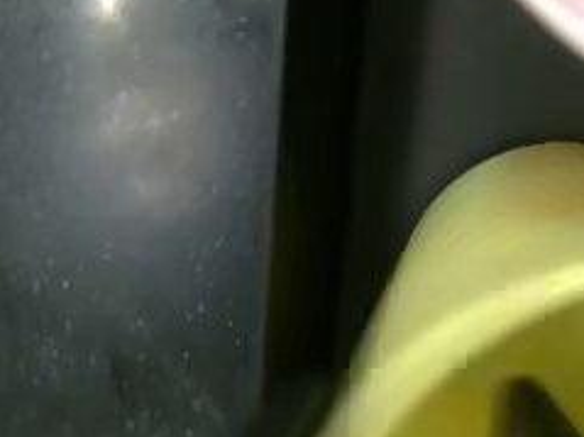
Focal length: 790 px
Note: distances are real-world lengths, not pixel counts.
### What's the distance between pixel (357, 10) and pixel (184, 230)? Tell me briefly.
Looks like 2.2 inches.

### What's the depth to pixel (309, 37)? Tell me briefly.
Around 5.4 inches.

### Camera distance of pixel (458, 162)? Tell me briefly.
Roughly 5.6 inches from the viewpoint.

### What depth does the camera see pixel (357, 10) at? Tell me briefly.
Close to 5.4 inches.

